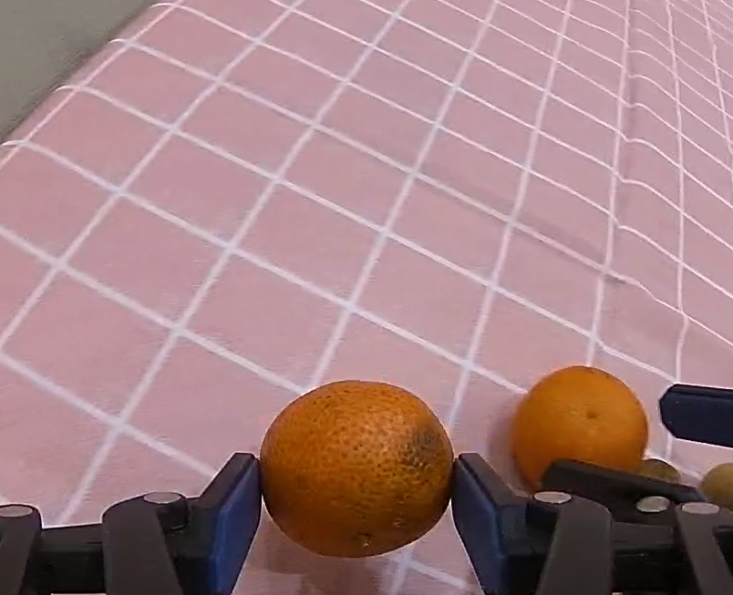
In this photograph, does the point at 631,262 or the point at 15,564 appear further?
the point at 631,262

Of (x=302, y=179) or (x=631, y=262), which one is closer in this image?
(x=302, y=179)

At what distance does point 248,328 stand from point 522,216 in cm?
13.4

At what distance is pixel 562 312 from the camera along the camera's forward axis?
0.868 feet

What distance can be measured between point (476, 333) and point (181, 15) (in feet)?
0.657

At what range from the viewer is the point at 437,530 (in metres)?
0.198

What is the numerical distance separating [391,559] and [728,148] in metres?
0.357

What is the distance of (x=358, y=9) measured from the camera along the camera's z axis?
1.117ft

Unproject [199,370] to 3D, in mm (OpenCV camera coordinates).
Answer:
(-51, 22, 203)

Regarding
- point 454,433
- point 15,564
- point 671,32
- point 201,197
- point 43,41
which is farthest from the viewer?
point 671,32

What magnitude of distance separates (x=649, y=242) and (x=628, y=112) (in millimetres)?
106

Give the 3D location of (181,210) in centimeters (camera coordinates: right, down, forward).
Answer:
(-6.5, -3.1, 23.4)

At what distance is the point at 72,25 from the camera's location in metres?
0.287

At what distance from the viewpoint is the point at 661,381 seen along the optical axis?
0.262 metres

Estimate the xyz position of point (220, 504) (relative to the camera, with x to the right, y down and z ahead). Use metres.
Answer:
(-0.025, 0.035, 0.111)

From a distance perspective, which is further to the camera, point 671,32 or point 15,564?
point 671,32

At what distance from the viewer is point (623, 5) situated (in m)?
0.461

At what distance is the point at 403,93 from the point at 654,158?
5.93 inches

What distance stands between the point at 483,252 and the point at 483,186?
0.037 m

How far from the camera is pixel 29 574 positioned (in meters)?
0.077

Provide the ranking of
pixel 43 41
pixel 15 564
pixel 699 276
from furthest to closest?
1. pixel 699 276
2. pixel 43 41
3. pixel 15 564

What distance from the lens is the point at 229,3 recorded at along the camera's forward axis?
0.310m

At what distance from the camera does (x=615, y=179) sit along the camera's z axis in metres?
0.328
